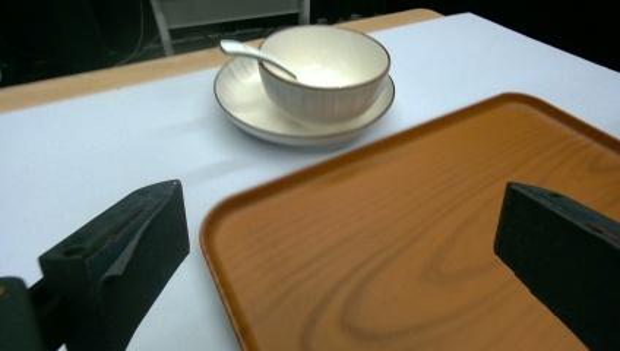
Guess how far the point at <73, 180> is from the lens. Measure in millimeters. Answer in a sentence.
Looking through the camera, the point at <73, 180> is about 258 mm away.
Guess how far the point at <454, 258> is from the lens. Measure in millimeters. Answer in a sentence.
Looking through the camera, the point at <454, 258> is about 220 mm away.
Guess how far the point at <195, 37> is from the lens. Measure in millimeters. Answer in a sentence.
Looking through the camera, the point at <195, 37> is about 1928 mm away.
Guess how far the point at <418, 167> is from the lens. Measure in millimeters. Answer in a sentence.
Looking through the camera, the point at <418, 167> is about 282 mm away.
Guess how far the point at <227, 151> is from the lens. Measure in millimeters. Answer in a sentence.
Looking through the camera, the point at <227, 151> is about 292 mm away.
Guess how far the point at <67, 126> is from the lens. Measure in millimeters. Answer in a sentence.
Looking through the camera, the point at <67, 126> is about 305 mm away.
